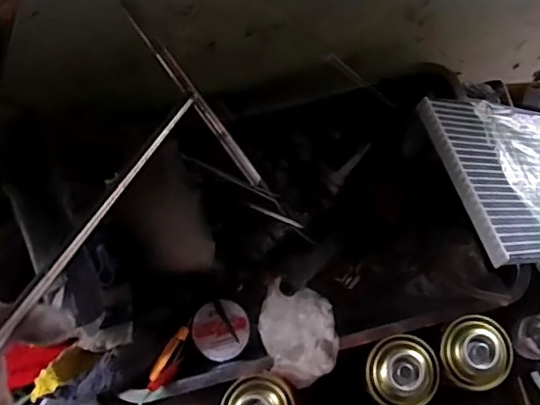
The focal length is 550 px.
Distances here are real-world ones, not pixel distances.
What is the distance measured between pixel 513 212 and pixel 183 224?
0.329 metres

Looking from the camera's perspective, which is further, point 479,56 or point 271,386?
point 479,56

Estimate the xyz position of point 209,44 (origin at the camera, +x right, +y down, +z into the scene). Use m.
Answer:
(-0.061, -0.164, 0.573)

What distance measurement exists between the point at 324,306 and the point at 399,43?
341 millimetres

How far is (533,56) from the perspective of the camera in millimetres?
838

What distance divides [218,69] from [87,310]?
27.8cm

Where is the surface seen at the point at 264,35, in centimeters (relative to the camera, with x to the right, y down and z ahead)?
(-0.5, -17.8, 58.3)

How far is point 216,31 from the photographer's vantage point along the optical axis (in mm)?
561

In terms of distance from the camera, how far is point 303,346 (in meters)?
0.545

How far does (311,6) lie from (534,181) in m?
0.292

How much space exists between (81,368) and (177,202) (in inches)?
6.98

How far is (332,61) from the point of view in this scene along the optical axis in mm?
633

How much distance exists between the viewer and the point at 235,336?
0.571 m

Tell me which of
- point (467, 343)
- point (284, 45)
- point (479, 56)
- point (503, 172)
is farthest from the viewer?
point (479, 56)

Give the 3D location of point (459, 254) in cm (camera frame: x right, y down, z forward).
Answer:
(20.4, 5.6, 58.0)

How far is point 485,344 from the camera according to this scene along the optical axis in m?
0.469

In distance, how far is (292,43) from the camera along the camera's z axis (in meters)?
0.598

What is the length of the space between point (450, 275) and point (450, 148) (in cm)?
14.2

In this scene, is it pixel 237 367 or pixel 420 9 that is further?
pixel 420 9

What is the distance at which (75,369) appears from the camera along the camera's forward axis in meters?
0.551

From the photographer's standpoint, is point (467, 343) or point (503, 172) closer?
point (467, 343)

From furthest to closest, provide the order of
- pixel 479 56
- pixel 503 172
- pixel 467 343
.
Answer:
1. pixel 479 56
2. pixel 503 172
3. pixel 467 343

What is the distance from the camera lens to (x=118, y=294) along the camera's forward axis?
561 mm
